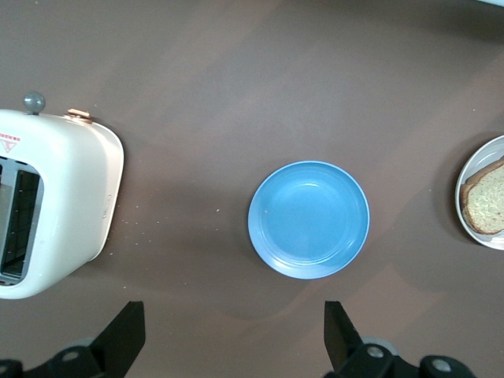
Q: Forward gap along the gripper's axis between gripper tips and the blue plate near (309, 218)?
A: Around 14.0 inches.
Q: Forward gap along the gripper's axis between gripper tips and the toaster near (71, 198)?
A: Around 7.9 inches.
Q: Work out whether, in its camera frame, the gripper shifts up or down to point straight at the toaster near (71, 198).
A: Up.
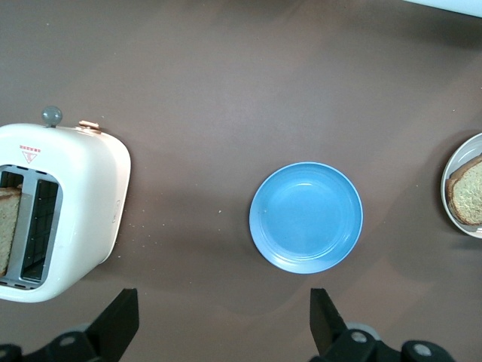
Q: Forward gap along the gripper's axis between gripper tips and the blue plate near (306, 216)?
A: Around 14.3 inches.
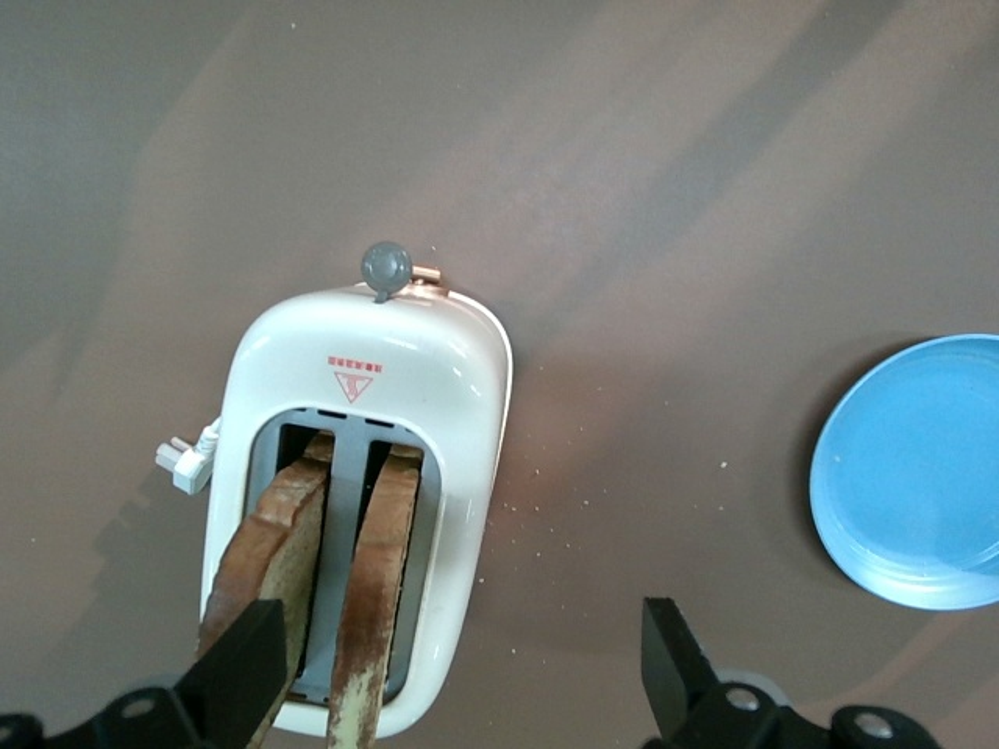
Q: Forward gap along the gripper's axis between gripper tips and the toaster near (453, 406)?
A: Around 4.4 inches.
